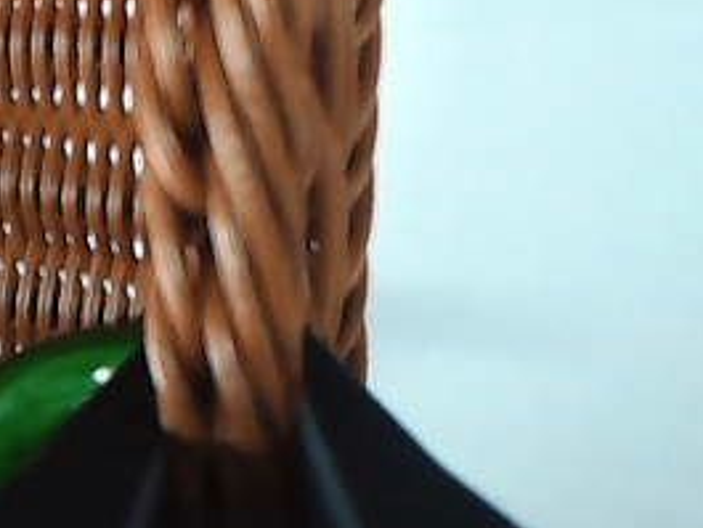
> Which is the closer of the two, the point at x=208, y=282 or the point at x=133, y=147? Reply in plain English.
Depth-wise, of the point at x=208, y=282 and the point at x=133, y=147, the nearer is the point at x=208, y=282.
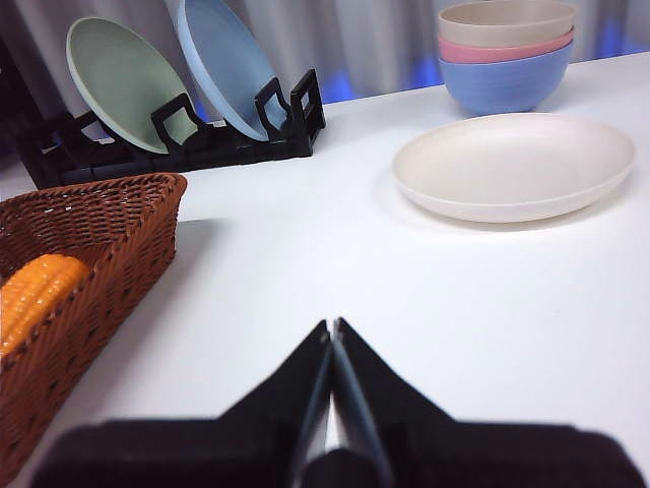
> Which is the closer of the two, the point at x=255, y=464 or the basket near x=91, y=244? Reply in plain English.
Depth-wise, of the point at x=255, y=464 and the basket near x=91, y=244, the nearer is the point at x=255, y=464.
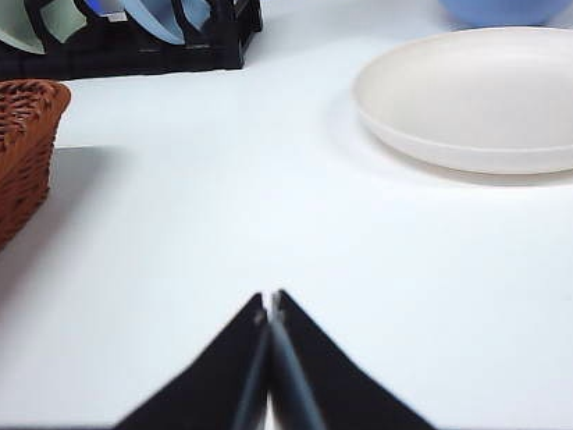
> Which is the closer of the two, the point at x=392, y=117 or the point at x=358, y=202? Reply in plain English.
Depth-wise, of the point at x=392, y=117 and the point at x=358, y=202, the nearer is the point at x=358, y=202.
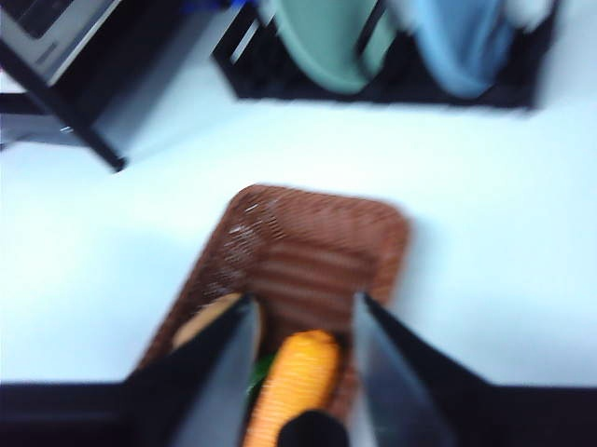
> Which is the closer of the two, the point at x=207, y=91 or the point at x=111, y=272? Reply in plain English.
Depth-wise, of the point at x=207, y=91 and the point at x=111, y=272, the nearer is the point at x=111, y=272.
